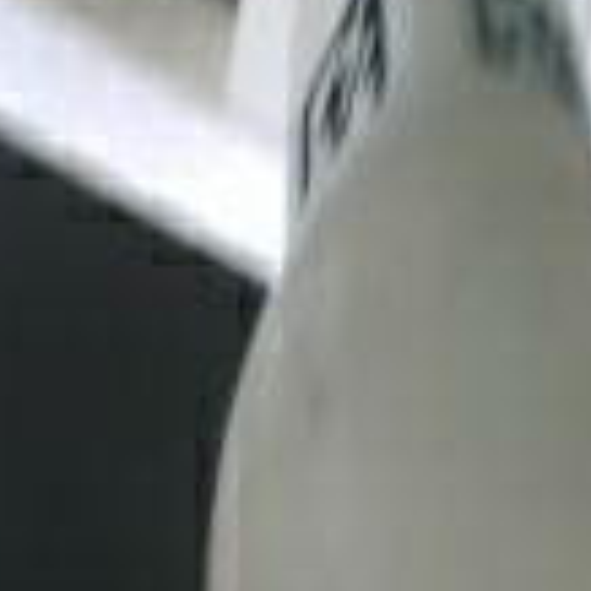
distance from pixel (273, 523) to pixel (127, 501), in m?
0.221 m
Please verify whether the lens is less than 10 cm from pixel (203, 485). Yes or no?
no
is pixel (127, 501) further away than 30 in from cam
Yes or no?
no
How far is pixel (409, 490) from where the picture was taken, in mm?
76 mm
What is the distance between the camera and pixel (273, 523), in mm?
83 mm
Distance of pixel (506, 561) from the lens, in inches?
2.9 in
